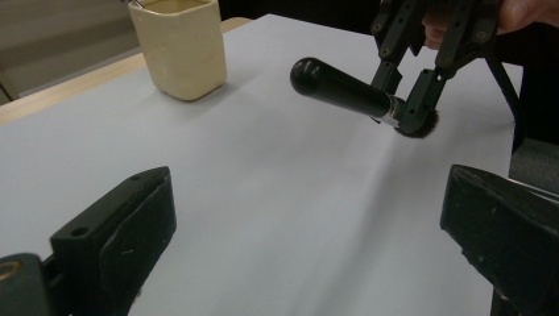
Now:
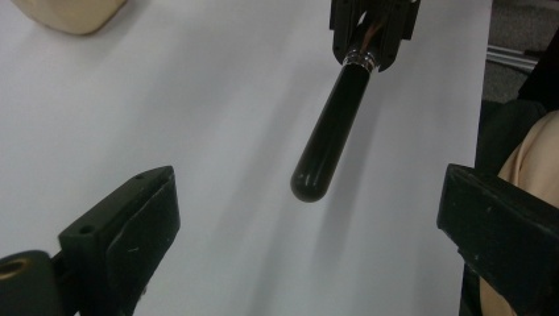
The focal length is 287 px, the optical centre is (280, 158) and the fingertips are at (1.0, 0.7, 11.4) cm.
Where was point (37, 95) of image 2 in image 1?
[141, 134]
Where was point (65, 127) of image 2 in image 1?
[153, 158]
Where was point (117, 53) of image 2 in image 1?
[207, 116]
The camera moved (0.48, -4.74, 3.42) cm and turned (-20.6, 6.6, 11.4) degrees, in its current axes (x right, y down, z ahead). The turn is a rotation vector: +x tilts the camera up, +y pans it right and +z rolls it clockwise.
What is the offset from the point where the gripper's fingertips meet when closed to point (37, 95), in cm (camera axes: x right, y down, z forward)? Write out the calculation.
Same point in image 1: (141, 134)
Lens distortion: small
Corrected for the turn = (141, 134) rotated by (20.6, -6.6, -11.4) degrees = (69, 55)
Parallax in y = 55 - 95 = -40 px
Pixels from centre = 55 - 158 = -103 px
Depth = (focal length * move down - pixels from centre * move ahead) / parallax = (287 * (-4.74) - (-103) * 3.42) / (-40) = (-1360.38 - (-352.26)) / (-40) = -1008.12 / (-40) = 25.2 cm
Right of the camera ~ -21.5 cm
Down from the camera ~ -5.6 cm
From the fingertips = (right, down, depth) - fingertips = (-21.5, -5.6, 25.2) - (1.0, 0.7, 11.4) = (-22.5, -6.3, 13.8) cm
Between the fingers? no
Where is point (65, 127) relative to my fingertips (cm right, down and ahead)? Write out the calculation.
Same point in image 1: (153, 158)
Lens distortion: small
Corrected for the turn = (153, 158) rotated by (20.6, -6.6, -11.4) degrees = (95, 80)
Parallax in y = 80 - 127 = -47 px
Pixels from centre = 80 - 158 = -78 px
Depth = (focal length * move down - pixels from centre * move ahead) / parallax = (287 * (-4.74) - (-78) * 3.42) / (-47) = (-1360.38 - (-266.76)) / (-47) = -1093.62 / (-47) = 23.3 cm
Right of the camera ~ -17.7 cm
Down from the camera ~ -2.6 cm
From the fingertips = (right, down, depth) - fingertips = (-17.7, -2.6, 23.3) - (1.0, 0.7, 11.4) = (-18.7, -3.3, 11.9) cm
Between the fingers? no
